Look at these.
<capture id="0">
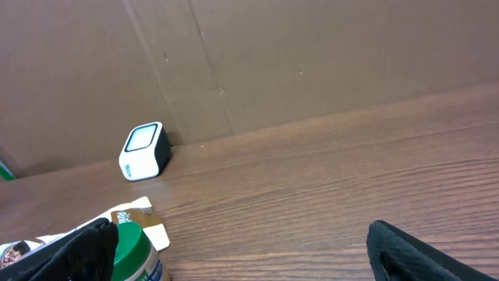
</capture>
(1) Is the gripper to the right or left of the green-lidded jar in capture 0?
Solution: Right.
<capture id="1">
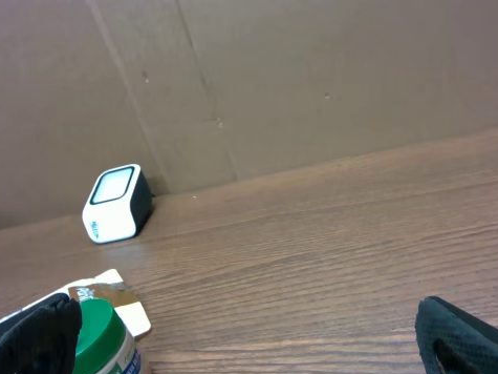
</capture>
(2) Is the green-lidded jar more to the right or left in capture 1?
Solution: Left.
